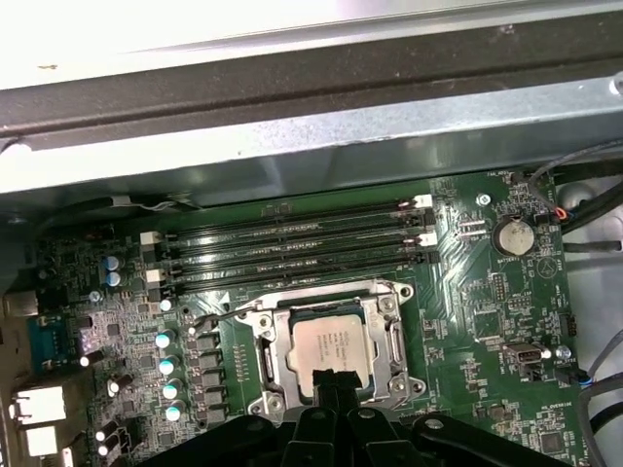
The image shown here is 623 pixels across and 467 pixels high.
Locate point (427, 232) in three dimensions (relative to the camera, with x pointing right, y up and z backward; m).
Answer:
(0.064, 0.003, -0.211)

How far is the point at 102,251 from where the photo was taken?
8.65 inches

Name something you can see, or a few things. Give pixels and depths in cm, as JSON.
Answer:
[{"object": "cpu", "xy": [330, 342], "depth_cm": 21.3}]

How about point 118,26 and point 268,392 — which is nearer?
point 268,392

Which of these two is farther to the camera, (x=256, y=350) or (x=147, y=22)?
(x=147, y=22)

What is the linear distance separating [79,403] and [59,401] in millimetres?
16

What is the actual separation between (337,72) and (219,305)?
0.17 m

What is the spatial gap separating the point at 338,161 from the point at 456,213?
0.11 m

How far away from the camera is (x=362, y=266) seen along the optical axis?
22.0 cm

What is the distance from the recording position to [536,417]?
22.3 centimetres

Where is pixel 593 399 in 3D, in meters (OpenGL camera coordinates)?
(0.175, -0.100, -0.237)

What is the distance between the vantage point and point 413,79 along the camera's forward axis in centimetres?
7.1

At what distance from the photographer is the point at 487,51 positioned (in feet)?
0.23

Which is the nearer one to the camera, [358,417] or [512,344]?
[358,417]

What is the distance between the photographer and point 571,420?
223 mm

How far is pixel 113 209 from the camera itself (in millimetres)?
192

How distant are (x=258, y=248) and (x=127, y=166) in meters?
0.15

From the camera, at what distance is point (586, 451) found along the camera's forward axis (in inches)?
8.77
